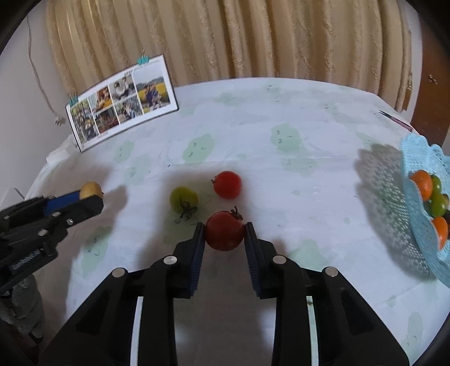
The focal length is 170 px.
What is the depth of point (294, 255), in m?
0.121
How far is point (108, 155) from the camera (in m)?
0.287
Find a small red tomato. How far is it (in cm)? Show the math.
Position in the image: (224, 229)
Edges: (218, 211), (230, 250)
Size in the image = sqrt((230 - 218)**2 + (250 - 211)**2) = 41 px
Actual size ~ 2.8 cm
Distance = focal length * actual size / size in the image = 170 * 2.8 / 41 = 11.6 cm
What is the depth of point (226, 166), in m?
0.203
